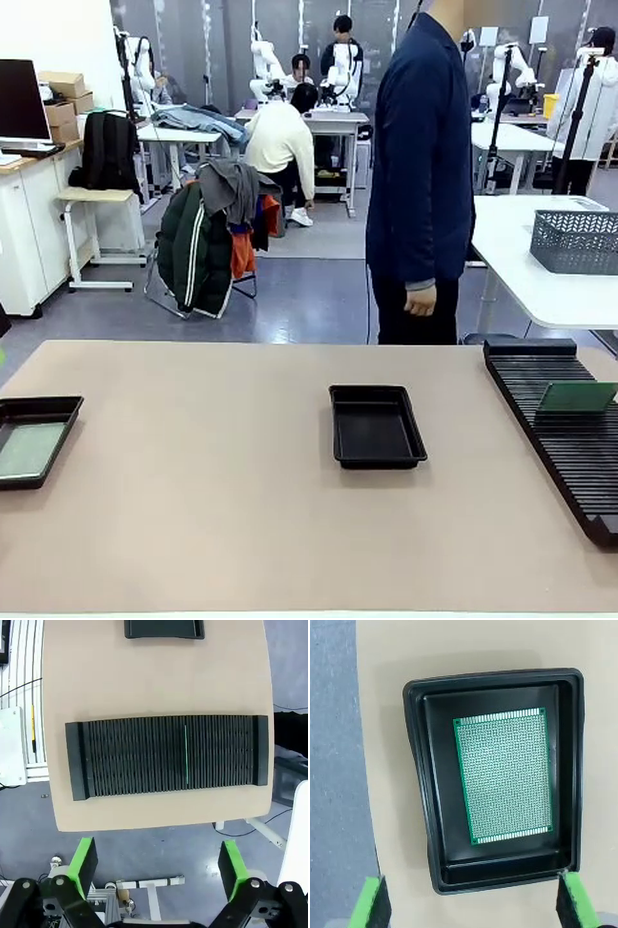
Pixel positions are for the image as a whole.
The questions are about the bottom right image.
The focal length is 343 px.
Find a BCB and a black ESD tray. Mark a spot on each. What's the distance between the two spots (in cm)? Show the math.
BCB: pixel (503, 777), depth ~ 30.1 cm
Black ESD tray: pixel (424, 793), depth ~ 26.5 cm
Offset in the image plane ~ 6.7 cm
Depth offset = 30.1 - 26.5 = 3.6 cm
Total distance = sqrt(offset in the image plane**2 + depth offset**2) = sqrt(6.7**2 + 3.6**2) = 7.6 cm
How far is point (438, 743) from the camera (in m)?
0.285
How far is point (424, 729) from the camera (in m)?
0.268
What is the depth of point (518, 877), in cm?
30.4
